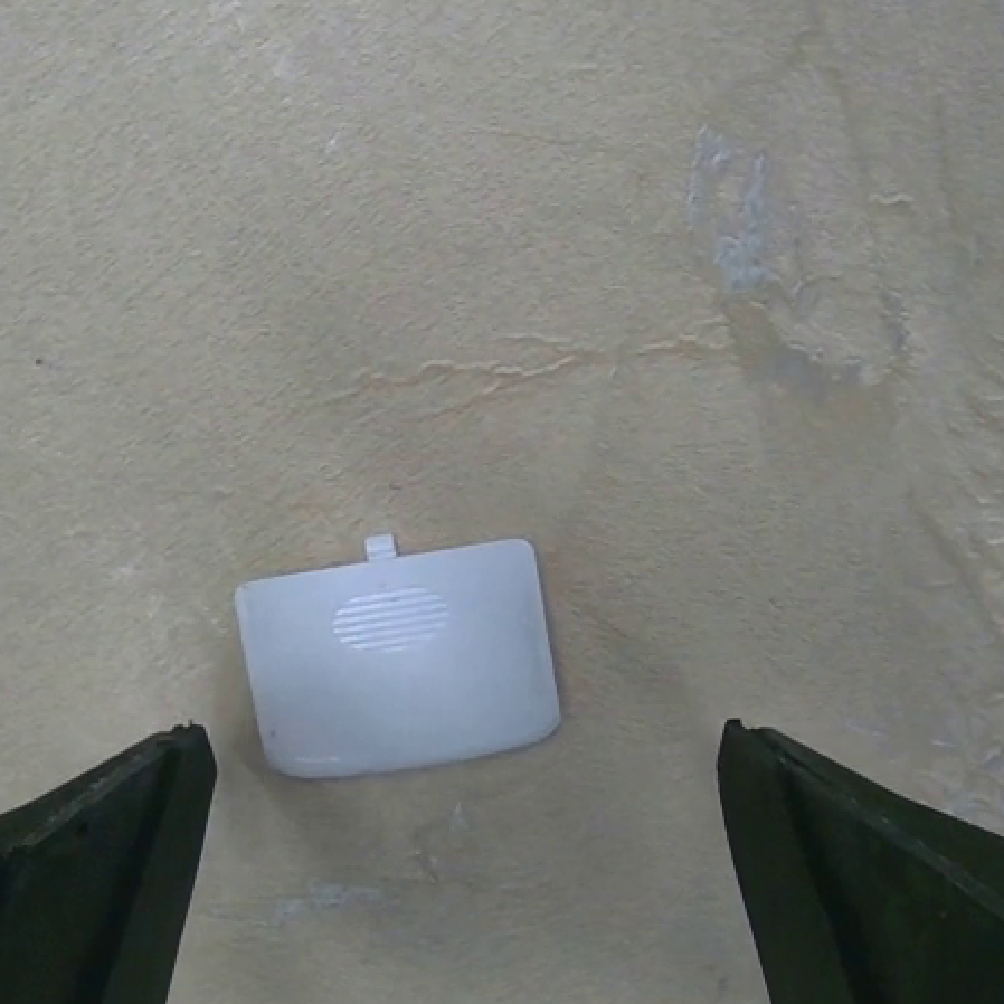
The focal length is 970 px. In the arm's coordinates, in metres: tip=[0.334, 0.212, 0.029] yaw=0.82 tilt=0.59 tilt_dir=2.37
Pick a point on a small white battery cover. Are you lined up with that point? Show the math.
Small white battery cover: at (399, 654)
Going straight down, the gripper lands at: (465, 698)
Gap right in the picture ≈ -0.010 m
Gap up in the picture ≈ 0.008 m
Picture right, in the arm's axes = (cos(yaw), sin(yaw)) = (cos(0.82), sin(0.82)) = (0.682, 0.731)
Picture up, in the arm's axes = (-sin(yaw), cos(yaw)) = (-0.731, 0.682)
Move = gap right · picture right + gap up · picture up = -0.010 · (0.682, 0.731) + 0.008 · (-0.731, 0.682) = (-0.013, -0.002) m
Target = tip + move = (0.334, 0.212) + (-0.013, -0.002) = (0.321, 0.210) m
Length of the move = √((-0.013)² + (-0.002)²) = 0.013 m
Lined up (within 0.02 m)? 0.013 < 0.02, so yes
